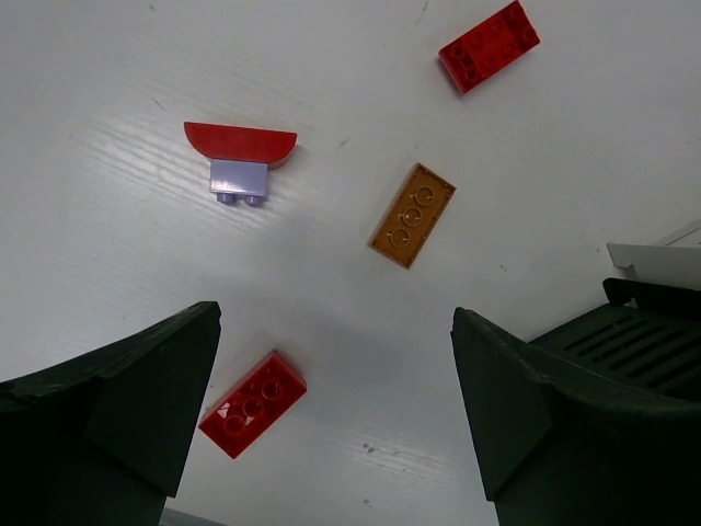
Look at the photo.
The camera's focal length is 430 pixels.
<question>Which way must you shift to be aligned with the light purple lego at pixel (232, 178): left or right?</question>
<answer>left</answer>
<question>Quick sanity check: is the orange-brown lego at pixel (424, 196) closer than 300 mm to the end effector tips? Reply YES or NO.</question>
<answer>YES</answer>
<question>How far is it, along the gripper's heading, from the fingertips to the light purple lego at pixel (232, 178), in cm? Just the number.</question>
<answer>11.1</answer>
